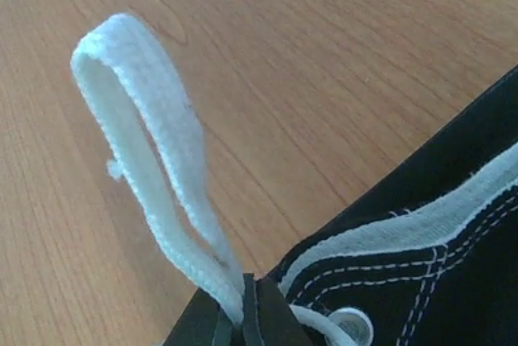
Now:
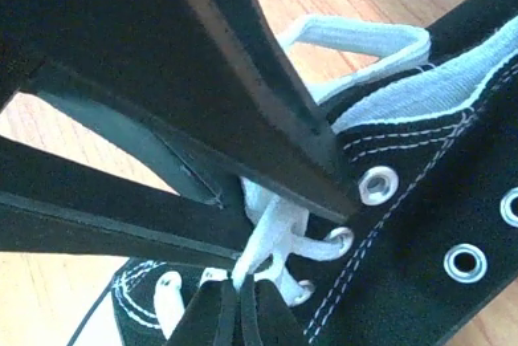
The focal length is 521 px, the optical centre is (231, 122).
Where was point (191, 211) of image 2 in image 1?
moved
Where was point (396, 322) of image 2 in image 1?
out of view
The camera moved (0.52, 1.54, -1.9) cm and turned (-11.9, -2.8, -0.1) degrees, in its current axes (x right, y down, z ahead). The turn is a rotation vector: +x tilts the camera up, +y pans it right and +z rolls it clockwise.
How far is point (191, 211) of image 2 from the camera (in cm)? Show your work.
In image 1: it moved, so can't triangulate
Estimated depth ~ 10.0 cm
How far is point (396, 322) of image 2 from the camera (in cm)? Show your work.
In image 1: out of view, so can't triangulate
Estimated depth ~ 12.3 cm
